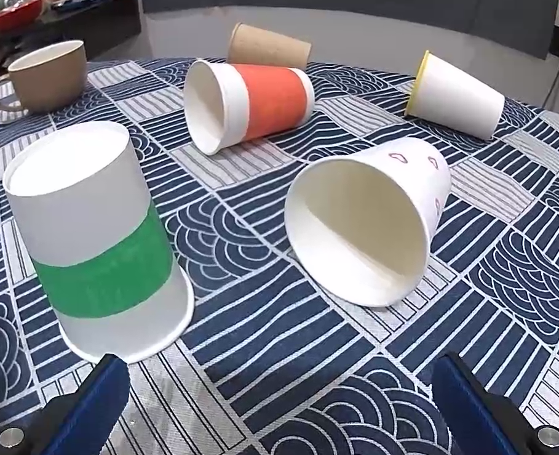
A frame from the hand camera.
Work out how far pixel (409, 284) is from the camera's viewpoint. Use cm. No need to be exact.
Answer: 17 cm.
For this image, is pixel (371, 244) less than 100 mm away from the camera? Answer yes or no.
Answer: No.
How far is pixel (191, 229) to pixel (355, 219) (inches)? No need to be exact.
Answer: 4 in.
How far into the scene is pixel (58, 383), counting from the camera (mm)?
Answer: 146 mm.
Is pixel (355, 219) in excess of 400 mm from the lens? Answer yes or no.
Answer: No.
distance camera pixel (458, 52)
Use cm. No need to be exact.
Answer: 87 cm.
